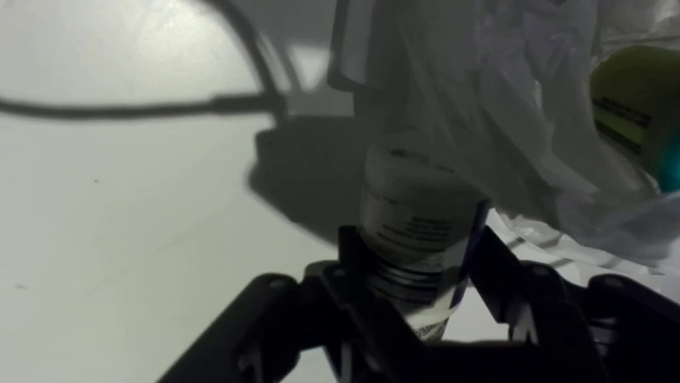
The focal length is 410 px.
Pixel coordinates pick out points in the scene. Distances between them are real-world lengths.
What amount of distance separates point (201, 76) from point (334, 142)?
0.182ft

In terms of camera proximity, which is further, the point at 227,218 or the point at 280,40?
the point at 227,218

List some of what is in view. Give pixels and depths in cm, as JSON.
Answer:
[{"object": "white labelled bottle", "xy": [405, 209], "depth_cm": 13.6}]

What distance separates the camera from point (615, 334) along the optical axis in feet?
0.374

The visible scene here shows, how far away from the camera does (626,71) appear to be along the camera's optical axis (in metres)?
0.148

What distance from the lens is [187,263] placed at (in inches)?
7.34

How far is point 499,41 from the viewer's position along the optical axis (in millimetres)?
126

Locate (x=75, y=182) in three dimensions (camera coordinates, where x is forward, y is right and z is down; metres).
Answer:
(0.157, -0.101, -0.004)

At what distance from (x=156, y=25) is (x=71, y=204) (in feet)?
0.264

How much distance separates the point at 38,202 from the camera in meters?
0.159

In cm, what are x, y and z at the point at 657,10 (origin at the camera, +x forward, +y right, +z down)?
(15.1, 11.7, -6.7)

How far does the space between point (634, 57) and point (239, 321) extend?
0.165 m

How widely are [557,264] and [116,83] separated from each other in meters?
0.228

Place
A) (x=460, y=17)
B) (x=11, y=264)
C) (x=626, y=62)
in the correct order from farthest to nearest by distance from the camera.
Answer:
(x=11, y=264) → (x=626, y=62) → (x=460, y=17)

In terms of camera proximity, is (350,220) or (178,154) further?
(350,220)

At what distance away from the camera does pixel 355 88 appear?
155mm

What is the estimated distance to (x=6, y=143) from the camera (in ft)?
0.478

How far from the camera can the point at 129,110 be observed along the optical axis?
0.479 feet
